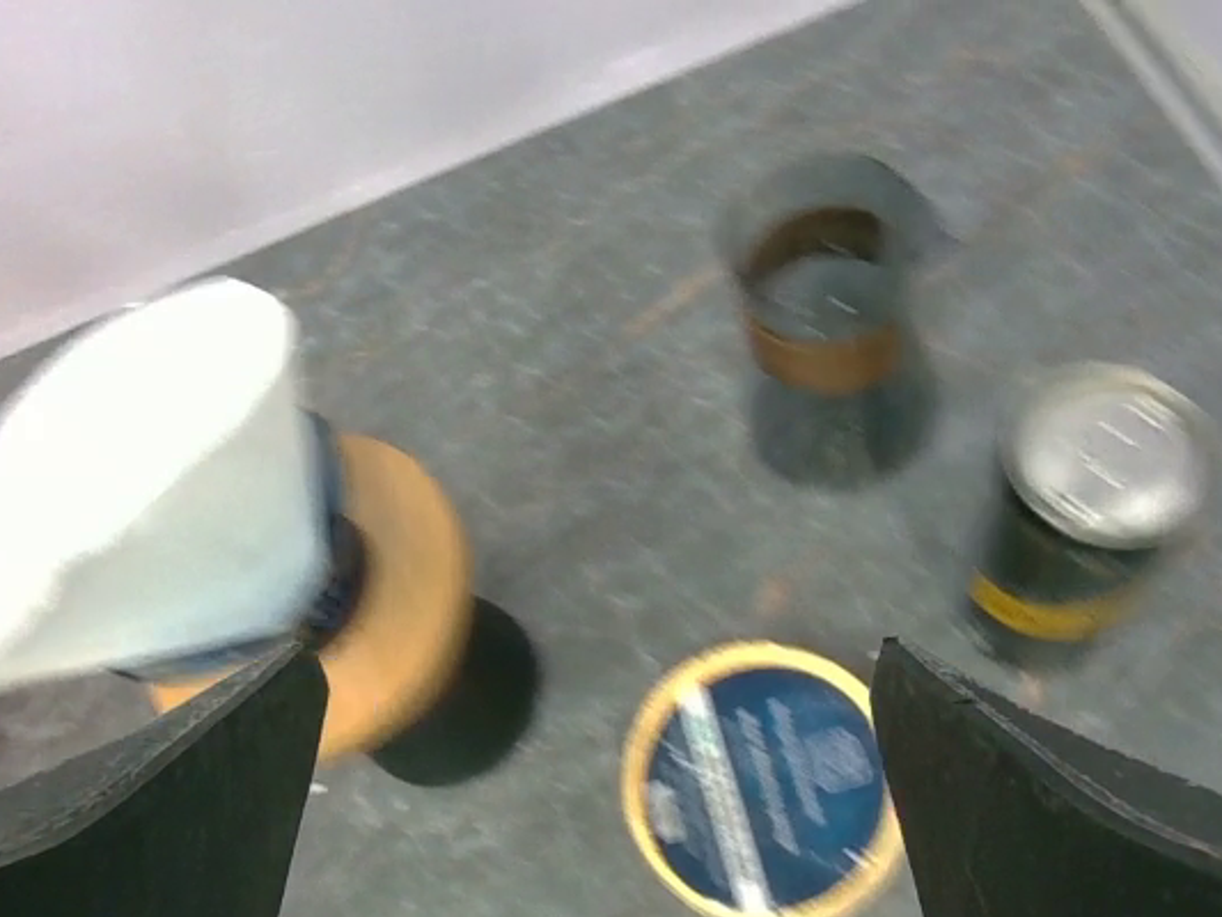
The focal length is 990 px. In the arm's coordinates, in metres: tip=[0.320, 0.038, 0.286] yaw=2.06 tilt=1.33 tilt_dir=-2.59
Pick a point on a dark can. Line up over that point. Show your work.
Dark can: pixel (1108, 441)
Spot straight below the gripper: (781, 870)
Gap right in the image ≈ 0.113 m
Gap up in the image ≈ 0.098 m
Image right, in the arm's axes = (cos(yaw), sin(yaw)) = (cos(2.06), sin(2.06)) = (-0.470, 0.883)
Image up, in the arm's axes = (-sin(yaw), cos(yaw)) = (-0.883, -0.470)
Move = gap right × image right + gap up × image up = 0.113 × (-0.470, 0.883) + 0.098 × (-0.883, -0.470) = (-0.140, 0.054) m
Target = tip + move = (0.320, 0.038) + (-0.140, 0.054) = (0.180, 0.092) m
Length of the move = √((-0.140)² + 0.054²) = 0.150 m
Lined up before moving (within 0.02 m)? 0.150 ≥ 0.02, so no
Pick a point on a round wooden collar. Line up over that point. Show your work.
Round wooden collar: pixel (393, 654)
Spot straight below the gripper: (781, 870)
Gap right in the image ≈ -0.106 m
Gap up in the image ≈ 0.059 m
Image right, in the arm's axes = (cos(yaw), sin(yaw)) = (cos(2.06), sin(2.06)) = (-0.470, 0.883)
Image up, in the arm's axes = (-sin(yaw), cos(yaw)) = (-0.883, -0.470)
Move = gap right × image right + gap up × image up = -0.106 × (-0.470, 0.883) + 0.059 × (-0.883, -0.470) = (-0.002, -0.121) m
Target = tip + move = (0.320, 0.038) + (-0.002, -0.121) = (0.318, -0.083) m
Length of the move = √((-0.002)² + (-0.121)²) = 0.121 m
Lined up before moving (within 0.02 m)? 0.121 ≥ 0.02, so no
